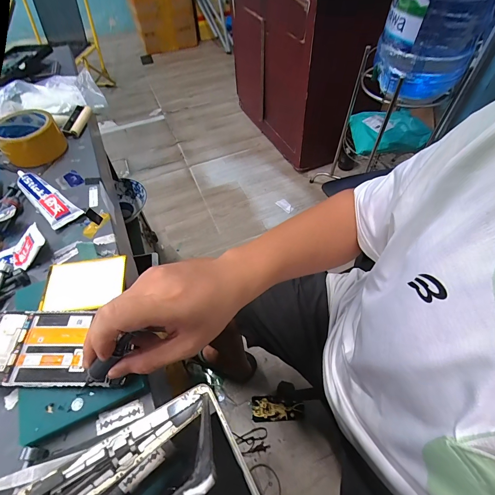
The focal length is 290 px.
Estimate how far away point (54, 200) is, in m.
0.42
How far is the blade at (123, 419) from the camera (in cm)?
27.6
